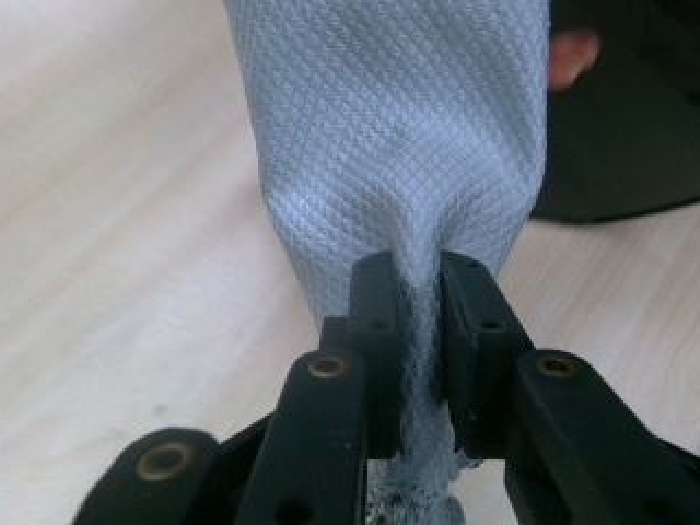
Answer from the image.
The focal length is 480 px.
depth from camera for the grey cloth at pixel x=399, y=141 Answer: Around 9.7 centimeters.
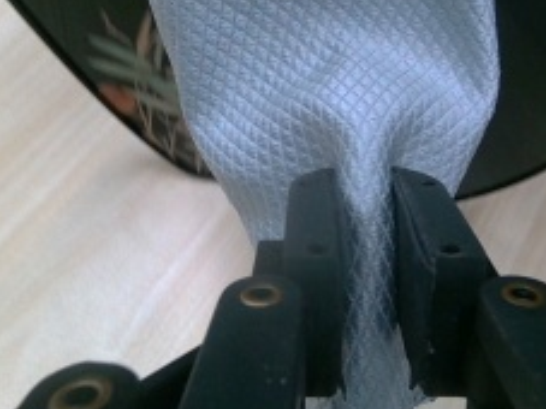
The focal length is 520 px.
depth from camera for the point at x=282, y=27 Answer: Around 9.2 centimeters.
